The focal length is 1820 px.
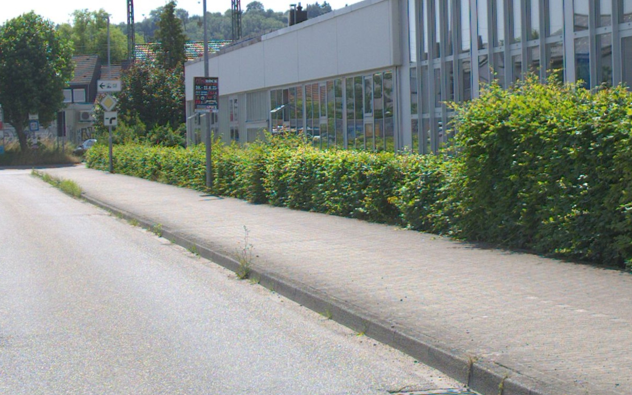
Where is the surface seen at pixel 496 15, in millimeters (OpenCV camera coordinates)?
(3183, -3179, 32035)

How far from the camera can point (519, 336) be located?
491 inches

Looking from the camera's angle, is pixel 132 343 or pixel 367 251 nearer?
pixel 132 343

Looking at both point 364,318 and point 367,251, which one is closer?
point 364,318

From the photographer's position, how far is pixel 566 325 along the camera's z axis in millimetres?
12909

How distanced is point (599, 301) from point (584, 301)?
0.14m

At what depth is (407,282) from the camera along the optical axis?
1698 centimetres

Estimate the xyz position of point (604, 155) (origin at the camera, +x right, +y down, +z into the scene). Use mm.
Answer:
(2787, -402, 17634)

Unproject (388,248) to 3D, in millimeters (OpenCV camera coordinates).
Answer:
(853, 598, 21507)

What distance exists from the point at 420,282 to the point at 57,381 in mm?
6127

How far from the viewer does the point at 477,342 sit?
40.2 ft

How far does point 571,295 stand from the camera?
15.0 metres

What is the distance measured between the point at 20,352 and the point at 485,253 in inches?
313

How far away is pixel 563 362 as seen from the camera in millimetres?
11063

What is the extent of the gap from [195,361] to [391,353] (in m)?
1.43

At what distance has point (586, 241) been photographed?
18.2m

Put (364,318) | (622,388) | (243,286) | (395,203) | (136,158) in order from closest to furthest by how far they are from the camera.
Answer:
(622,388), (364,318), (243,286), (395,203), (136,158)

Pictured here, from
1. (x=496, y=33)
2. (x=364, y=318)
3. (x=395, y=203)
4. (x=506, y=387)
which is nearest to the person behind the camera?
(x=506, y=387)

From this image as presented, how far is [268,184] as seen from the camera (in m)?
37.1

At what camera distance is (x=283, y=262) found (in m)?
20.4

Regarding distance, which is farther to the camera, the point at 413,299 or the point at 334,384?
the point at 413,299

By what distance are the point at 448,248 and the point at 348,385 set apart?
9.65 m

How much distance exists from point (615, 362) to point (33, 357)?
4.20 m
